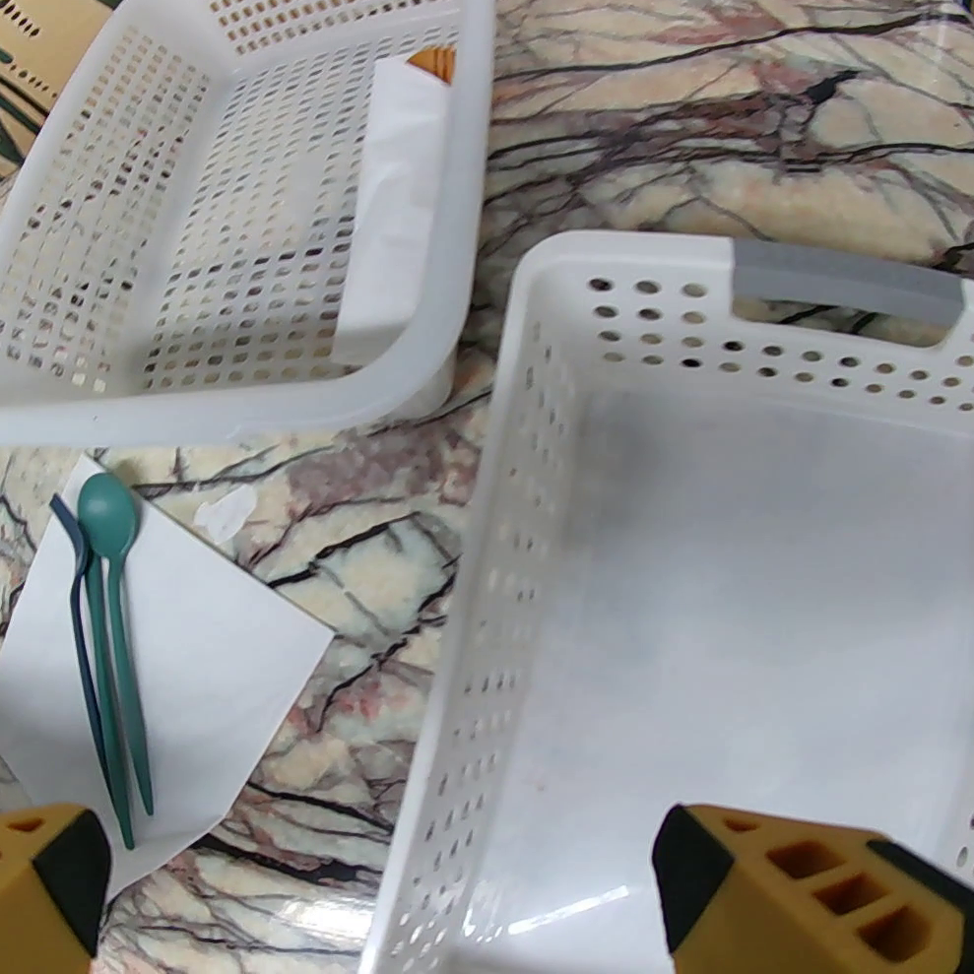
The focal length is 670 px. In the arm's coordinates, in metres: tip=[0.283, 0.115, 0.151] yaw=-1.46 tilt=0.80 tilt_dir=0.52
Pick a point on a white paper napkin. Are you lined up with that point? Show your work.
White paper napkin: at (227, 653)
Going straight down, the gripper lands at: (554, 702)
Gap right in the image ≈ -0.146 m
Gap up in the image ≈ 0.018 m
Image right, in the arm's axes = (cos(yaw), sin(yaw)) = (cos(-1.46), sin(-1.46)) = (0.111, -0.994)
Image up, in the arm's axes = (-sin(yaw), cos(yaw)) = (0.994, 0.111)
Move = gap right · image right + gap up · image up = -0.146 · (0.111, -0.994) + 0.018 · (0.994, 0.111) = (0.002, 0.147) m
New position = tip + move = (0.283, 0.115) + (0.002, 0.147) = (0.285, 0.262) m
Distance to move = √(0.002² + 0.147²) = 0.147 m
Lined up (within 0.02 m)? 0.147 ≥ 0.02, so no
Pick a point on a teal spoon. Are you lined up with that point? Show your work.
Teal spoon: at (105, 502)
Going straight down, the gripper lands at: (554, 702)
Gap right in the image ≈ -0.217 m
Gap up in the image ≈ 0.092 m
Image right, in the arm's axes = (cos(yaw), sin(yaw)) = (cos(-1.46), sin(-1.46)) = (0.111, -0.994)
Image up, in the arm's axes = (-sin(yaw), cos(yaw)) = (0.994, 0.111)
Move = gap right · image right + gap up · image up = -0.217 · (0.111, -0.994) + 0.092 · (0.994, 0.111) = (0.067, 0.226) m
New position = tip + move = (0.283, 0.115) + (0.067, 0.226) = (0.350, 0.341) m
Distance to move = √(0.067² + 0.226²) = 0.236 m
Lined up (within 0.02 m)? 0.236 ≥ 0.02, so no
